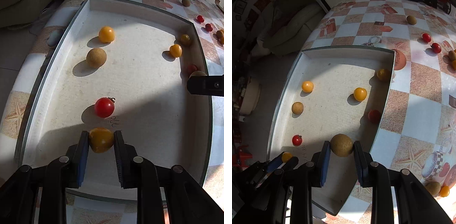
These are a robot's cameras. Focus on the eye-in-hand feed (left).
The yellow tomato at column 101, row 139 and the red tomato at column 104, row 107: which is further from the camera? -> The red tomato.
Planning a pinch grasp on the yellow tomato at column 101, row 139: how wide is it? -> 21mm.
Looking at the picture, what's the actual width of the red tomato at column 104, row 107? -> 22mm.
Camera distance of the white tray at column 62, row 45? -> 155mm.
